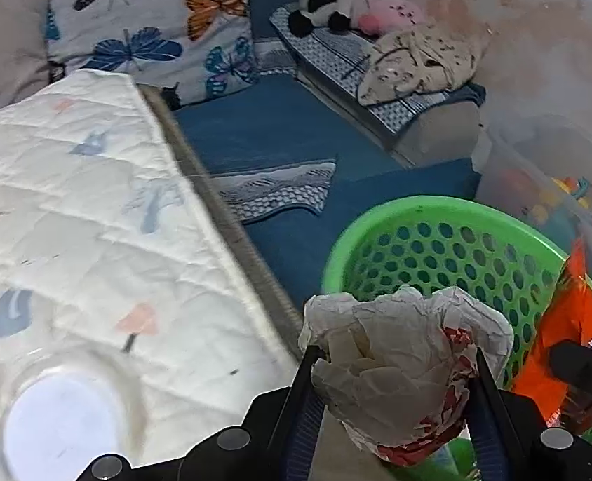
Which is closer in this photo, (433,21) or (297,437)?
(297,437)

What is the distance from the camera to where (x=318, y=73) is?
1146mm

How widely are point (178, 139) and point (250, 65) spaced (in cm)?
85.2

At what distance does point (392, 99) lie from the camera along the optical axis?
90.7 centimetres

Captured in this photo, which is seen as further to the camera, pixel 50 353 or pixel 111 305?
pixel 111 305

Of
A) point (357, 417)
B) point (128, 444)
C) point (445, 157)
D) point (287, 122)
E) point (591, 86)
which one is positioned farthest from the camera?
point (287, 122)

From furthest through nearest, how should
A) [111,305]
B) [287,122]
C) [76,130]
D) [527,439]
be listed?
[287,122] > [76,130] > [111,305] > [527,439]

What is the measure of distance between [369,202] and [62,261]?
0.66 meters

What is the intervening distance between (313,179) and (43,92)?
1.811ft

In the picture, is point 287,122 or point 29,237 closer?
point 29,237

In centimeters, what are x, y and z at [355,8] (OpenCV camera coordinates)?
(13.5, -63.0, 104.9)

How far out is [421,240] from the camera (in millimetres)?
380

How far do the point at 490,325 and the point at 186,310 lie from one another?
19.9 cm

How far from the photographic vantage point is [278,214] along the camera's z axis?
79.0cm

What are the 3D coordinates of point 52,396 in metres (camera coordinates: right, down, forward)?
(-0.144, 0.085, 0.208)

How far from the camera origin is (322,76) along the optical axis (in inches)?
44.69

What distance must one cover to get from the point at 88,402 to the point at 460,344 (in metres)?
0.20

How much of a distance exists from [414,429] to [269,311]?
0.19 meters

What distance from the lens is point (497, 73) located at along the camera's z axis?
2.953 ft

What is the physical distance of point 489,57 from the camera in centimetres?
90.5

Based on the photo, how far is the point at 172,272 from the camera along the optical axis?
0.933 ft

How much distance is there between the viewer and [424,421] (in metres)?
0.09

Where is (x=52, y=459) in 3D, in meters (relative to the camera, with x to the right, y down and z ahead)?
(-0.137, 0.111, 0.183)
